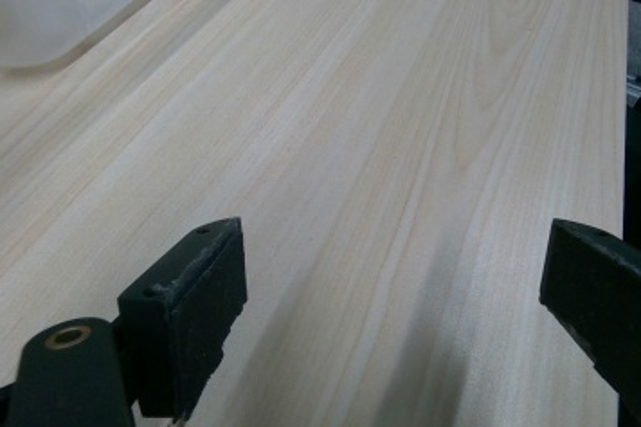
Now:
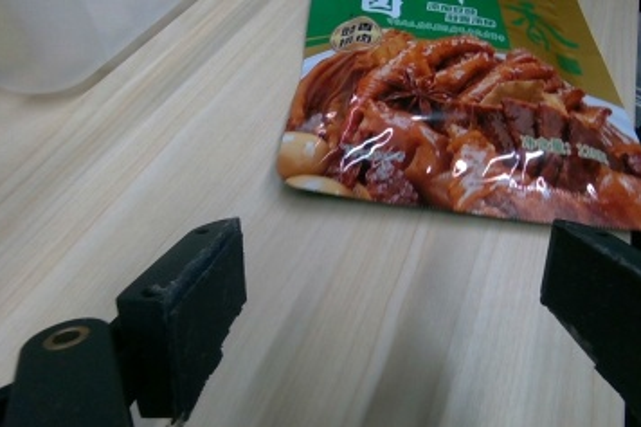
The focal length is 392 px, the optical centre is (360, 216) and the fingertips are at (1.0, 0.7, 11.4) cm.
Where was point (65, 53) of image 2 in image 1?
[45, 26]
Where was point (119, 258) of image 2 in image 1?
[104, 231]
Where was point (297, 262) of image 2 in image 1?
[287, 233]
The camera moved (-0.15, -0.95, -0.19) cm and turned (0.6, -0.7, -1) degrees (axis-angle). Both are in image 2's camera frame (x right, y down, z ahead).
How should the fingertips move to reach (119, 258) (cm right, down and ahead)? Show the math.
Same point in image 1: (104, 231)
Lens distortion: small
Corrected for the turn = (104, 231) rotated by (-0.6, 0.7, 1) degrees = (110, 231)
Shift in y = 231 - 258 = -27 px
Pixels from centre = 231 - 216 = 15 px
Depth = (focal length · move down - pixels from centre · move ahead) / shift = (392 · (-0.95) - 15 · (-0.19)) / (-27) = (-372.4 - (-2.85)) / (-27) = -369.55 / (-27) = 13.7 cm
Right of the camera = (x - centre x) · depth / focal length = (119 - 360) · 13.7 / 392 = -8.4 cm
Down from the camera = (y - centre y) · depth / focal length = (258 - 216) · 13.7 / 392 = 1.5 cm
Offset = (right, down, depth) - fingertips = (-8.4, 1.5, 13.7) - (1.0, 0.7, 11.4) = (-9.4, 0.8, 2.3) cm
Is that point where the fingertips would close? no
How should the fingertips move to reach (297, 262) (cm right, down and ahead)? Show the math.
Same point in image 1: (287, 233)
Lens distortion: small
Corrected for the turn = (287, 233) rotated by (-0.6, 0.7, 1) degrees = (292, 236)
Shift in y = 236 - 262 = -26 px
Pixels from centre = 236 - 216 = 20 px
Depth = (focal length · move down - pixels from centre · move ahead) / shift = (392 · (-0.95) - 20 · (-0.19)) / (-26) = (-372.4 - (-3.8)) / (-26) = -368.6 / (-26) = 14.2 cm
Right of the camera = (x - centre x) · depth / focal length = (297 - 360) · 14.2 / 392 = -2.3 cm
Down from the camera = (y - centre y) · depth / focal length = (262 - 216) · 14.2 / 392 = 1.7 cm
Offset = (right, down, depth) - fingertips = (-2.3, 1.7, 14.2) - (1.0, 0.7, 11.4) = (-3.3, 1.0, 2.8) cm
Is that point where the fingertips would close? no
